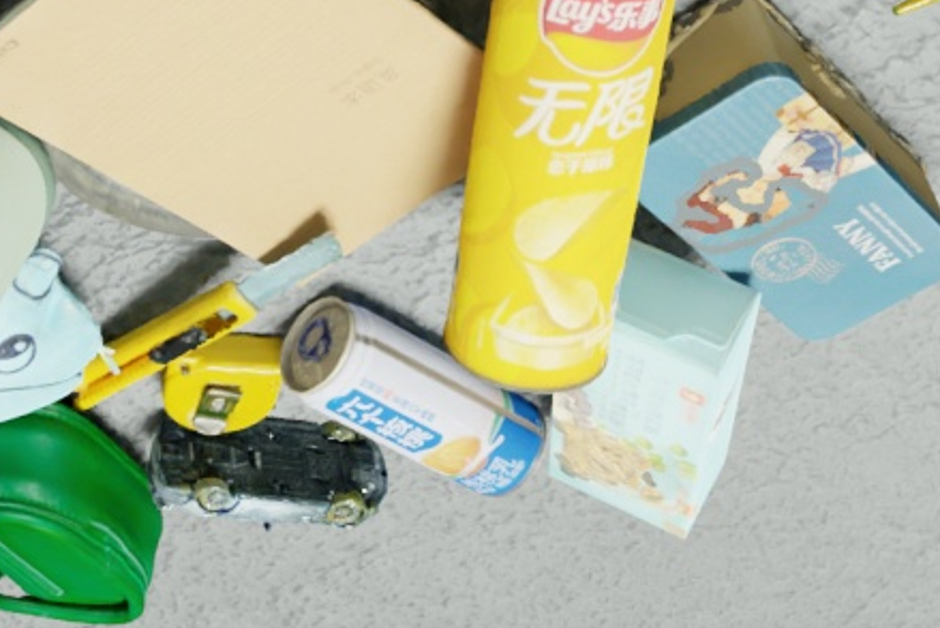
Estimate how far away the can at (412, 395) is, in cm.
94.5
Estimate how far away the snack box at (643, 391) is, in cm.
90.8
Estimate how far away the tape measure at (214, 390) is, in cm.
94.9
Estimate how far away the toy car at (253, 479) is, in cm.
97.9
